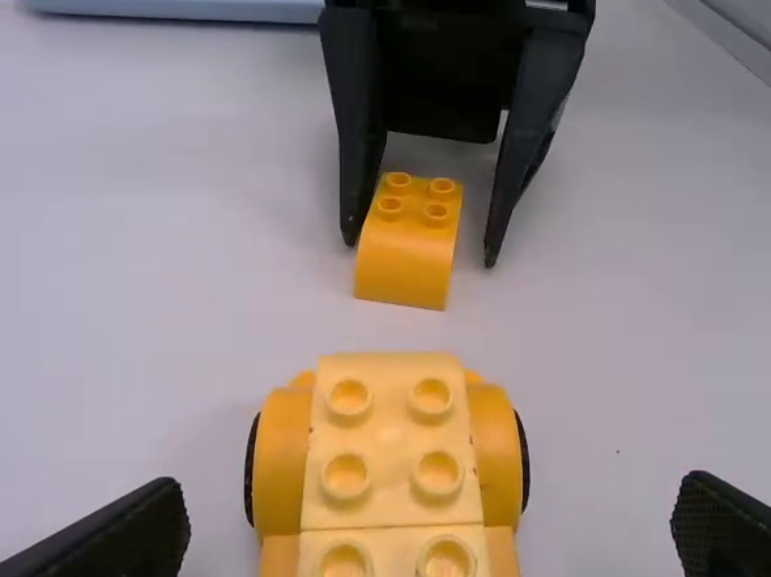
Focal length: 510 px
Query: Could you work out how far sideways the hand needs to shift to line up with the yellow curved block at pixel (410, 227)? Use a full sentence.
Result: Centering the tool tip on the yellow curved block at pixel (410, 227) calls for a sideways translation of 0.7 cm left.
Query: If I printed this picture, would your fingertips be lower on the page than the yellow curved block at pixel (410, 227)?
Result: Yes.
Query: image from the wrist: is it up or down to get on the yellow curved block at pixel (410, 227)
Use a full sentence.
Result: As shown by the wrist cam, the gripper reaches the yellow curved block at pixel (410, 227) in aim by moving up.
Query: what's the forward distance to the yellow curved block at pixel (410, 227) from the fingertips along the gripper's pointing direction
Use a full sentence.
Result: The fingertips would draw level with the yellow curved block at pixel (410, 227) after a forward move of 9.8 cm.
